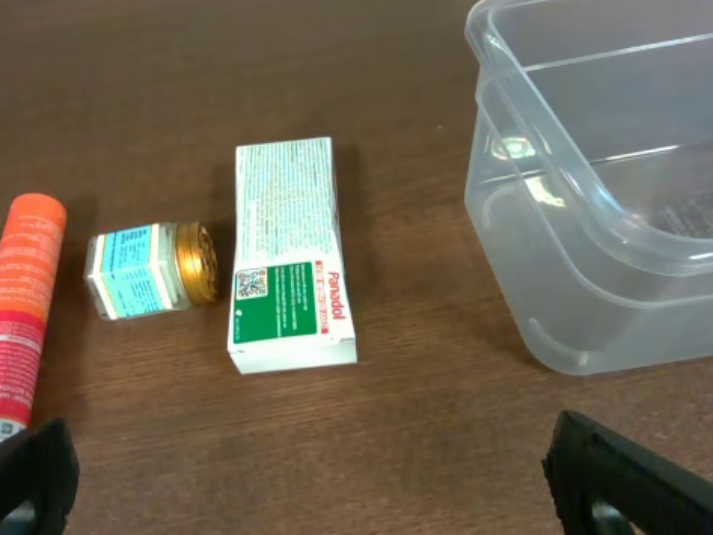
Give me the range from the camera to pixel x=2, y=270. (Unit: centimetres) Approximately 21.6 cm.
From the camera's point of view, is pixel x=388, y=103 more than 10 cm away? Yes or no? Yes.
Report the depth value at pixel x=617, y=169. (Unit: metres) Approximately 0.275 m.
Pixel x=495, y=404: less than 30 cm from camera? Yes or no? Yes.
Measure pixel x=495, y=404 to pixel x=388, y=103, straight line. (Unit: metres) Approximately 0.201 m.
